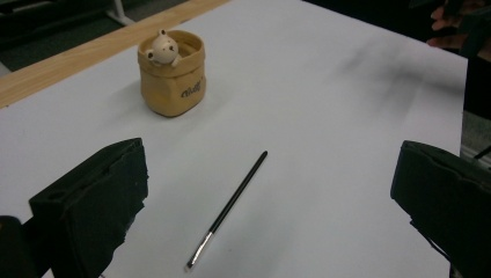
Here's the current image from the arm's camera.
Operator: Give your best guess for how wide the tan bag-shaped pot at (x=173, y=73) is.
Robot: About 74 mm
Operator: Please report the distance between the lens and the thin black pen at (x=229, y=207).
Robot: About 246 mm
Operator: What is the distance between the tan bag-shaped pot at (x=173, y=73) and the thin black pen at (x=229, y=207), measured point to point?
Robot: About 156 mm
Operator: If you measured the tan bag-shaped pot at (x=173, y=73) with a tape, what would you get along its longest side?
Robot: About 107 mm
